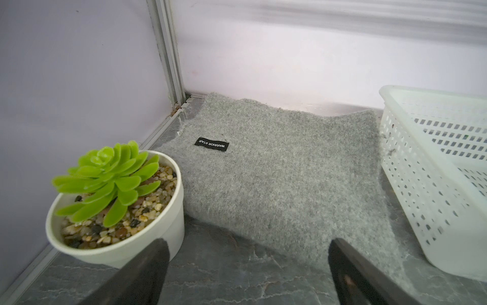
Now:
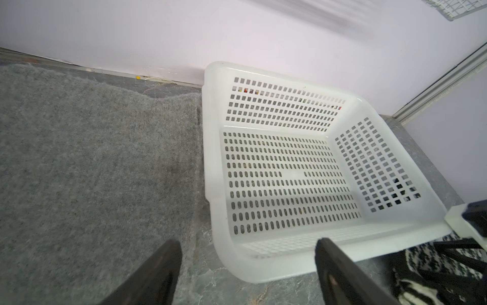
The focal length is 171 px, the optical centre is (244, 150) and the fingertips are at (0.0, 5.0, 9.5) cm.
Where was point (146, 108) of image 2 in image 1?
[326, 122]
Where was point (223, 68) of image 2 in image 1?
[396, 90]
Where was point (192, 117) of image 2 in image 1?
[373, 127]
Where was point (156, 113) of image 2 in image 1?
[335, 125]
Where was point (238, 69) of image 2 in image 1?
[411, 90]
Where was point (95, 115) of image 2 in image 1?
[287, 127]
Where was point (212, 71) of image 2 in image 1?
[387, 92]
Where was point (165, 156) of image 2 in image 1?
[347, 159]
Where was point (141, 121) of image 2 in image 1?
[322, 131]
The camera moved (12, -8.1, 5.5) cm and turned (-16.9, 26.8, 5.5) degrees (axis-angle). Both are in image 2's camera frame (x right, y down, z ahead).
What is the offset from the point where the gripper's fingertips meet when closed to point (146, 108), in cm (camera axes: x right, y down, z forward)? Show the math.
Same point in image 1: (326, 122)
Lens distortion: small
Corrected for the turn = (326, 122) rotated by (16.9, -26.8, -5.5) degrees = (238, 67)
Disparity in x = 238 - 146 = 92 px
Pixels from centre = 238 - 244 = -6 px
Depth = (focal length * move right - pixels from centre * move ahead) / disparity = (171 * 12 - (-6) * 5.5) / 92 = (2052 - (-33)) / 92 = 2085 / 92 = 22.7 cm
Right of the camera ≈ -13.0 cm
Down from the camera ≈ -5.2 cm
From the fingertips = (right, down, depth) - fingertips = (-13.0, -5.2, 22.7) - (0.0, 5.0, 9.5) = (-13.0, -10.2, 13.2) cm
Between the fingers? no
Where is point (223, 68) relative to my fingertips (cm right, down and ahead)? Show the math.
Same point in image 1: (396, 90)
Lens distortion: small
Corrected for the turn = (396, 90) rotated by (16.9, -26.8, -5.5) degrees = (293, 39)
Disparity in x = 293 - 223 = 70 px
Pixels from centre = 293 - 244 = 49 px
Depth = (focal length * move right - pixels from centre * move ahead) / disparity = (171 * 12 - 49 * 5.5) / 70 = (2052 - 269.5) / 70 = 1782.5 / 70 = 25.5 cm
Right of the camera ≈ -3.1 cm
Down from the camera ≈ -11.3 cm
From the fingertips = (right, down, depth) - fingertips = (-3.1, -11.3, 25.5) - (0.0, 5.0, 9.5) = (-3.1, -16.3, 16.0) cm
Between the fingers? no
